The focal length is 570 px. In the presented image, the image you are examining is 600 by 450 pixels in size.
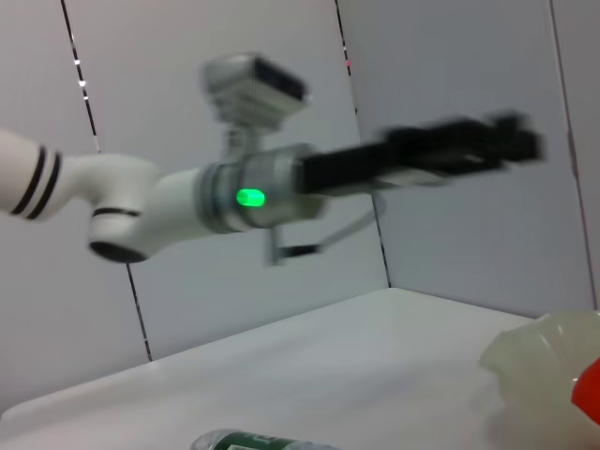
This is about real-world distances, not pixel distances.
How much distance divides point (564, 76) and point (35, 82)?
637 millimetres

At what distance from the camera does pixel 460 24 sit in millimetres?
664

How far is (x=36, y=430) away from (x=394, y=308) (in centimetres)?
48.2

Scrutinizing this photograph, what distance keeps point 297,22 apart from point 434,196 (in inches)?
13.56

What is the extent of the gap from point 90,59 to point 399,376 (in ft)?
1.885

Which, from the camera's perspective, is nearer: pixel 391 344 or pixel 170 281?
pixel 391 344

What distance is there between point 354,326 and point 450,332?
0.469 feet

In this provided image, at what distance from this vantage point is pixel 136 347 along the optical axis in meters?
0.818

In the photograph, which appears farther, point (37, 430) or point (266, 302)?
point (266, 302)

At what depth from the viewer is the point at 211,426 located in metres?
0.561

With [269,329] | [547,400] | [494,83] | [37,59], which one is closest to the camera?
[547,400]

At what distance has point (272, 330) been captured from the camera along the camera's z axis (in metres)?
0.846

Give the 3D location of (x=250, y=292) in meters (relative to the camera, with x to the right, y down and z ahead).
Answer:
(-0.086, 0.102, 0.878)

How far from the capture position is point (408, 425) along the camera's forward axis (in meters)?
0.481

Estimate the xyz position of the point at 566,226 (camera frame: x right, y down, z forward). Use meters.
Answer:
(0.272, 0.000, 0.598)

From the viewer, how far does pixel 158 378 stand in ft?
2.403

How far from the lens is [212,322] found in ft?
2.820

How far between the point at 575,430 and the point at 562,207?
0.944ft

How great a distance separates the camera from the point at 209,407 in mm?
608

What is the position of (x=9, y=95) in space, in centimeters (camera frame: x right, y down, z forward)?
(-38.3, -16.9, 74.0)

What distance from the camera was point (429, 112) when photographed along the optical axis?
2.473ft

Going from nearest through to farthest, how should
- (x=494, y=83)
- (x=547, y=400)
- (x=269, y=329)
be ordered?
1. (x=547, y=400)
2. (x=494, y=83)
3. (x=269, y=329)
